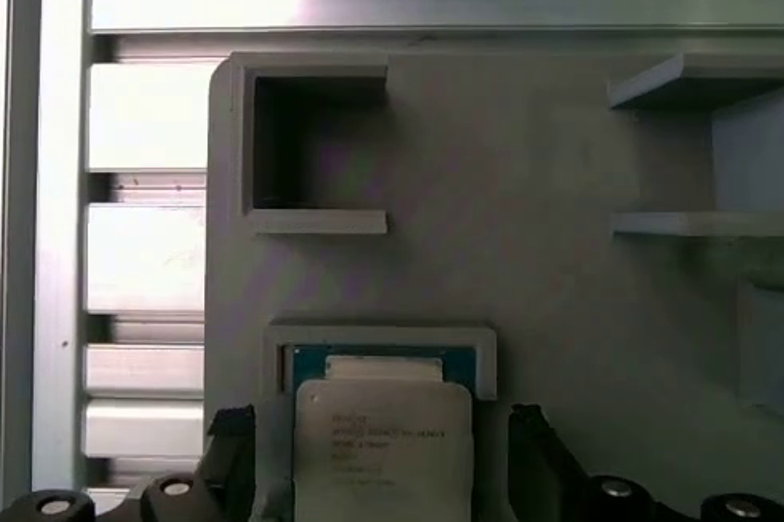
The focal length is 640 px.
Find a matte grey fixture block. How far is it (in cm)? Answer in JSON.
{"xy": [776, 165], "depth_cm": 14.1}
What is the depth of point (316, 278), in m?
0.17
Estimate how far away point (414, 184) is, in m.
0.17
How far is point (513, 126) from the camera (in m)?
0.17
